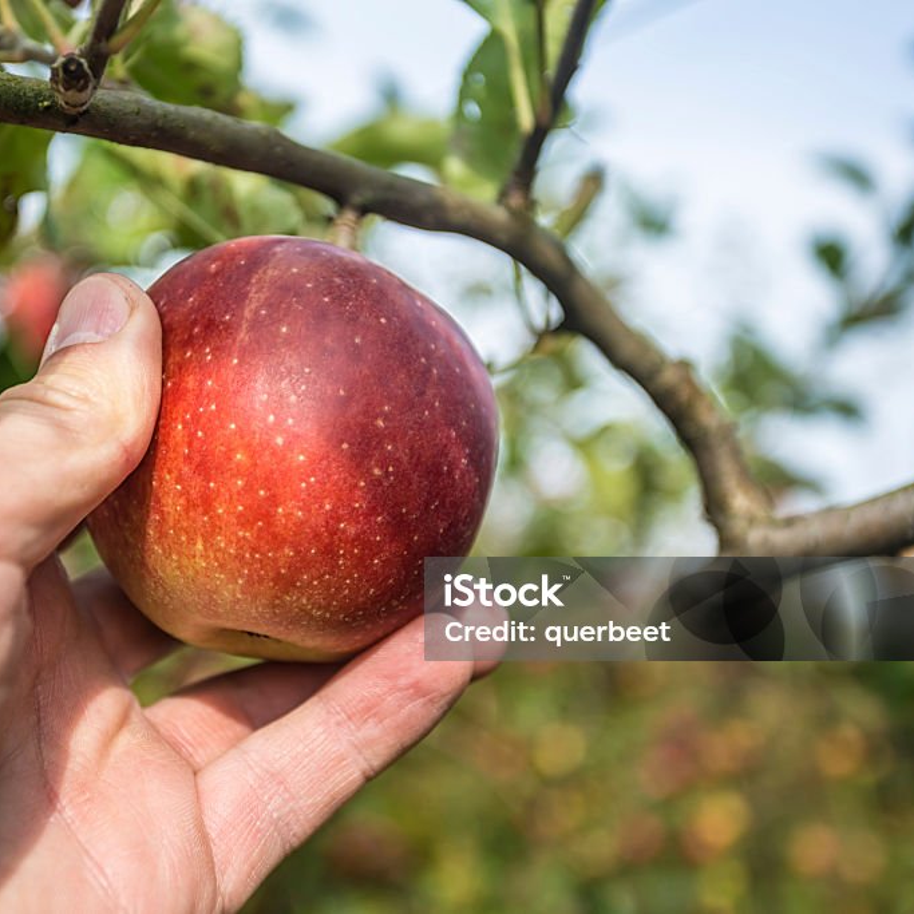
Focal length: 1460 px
Give me the width of the apple seen at (297, 451), please.
Answer: 2.8 in
Report the depth value at the apple seen at (297, 451).
Answer: 9.7 in
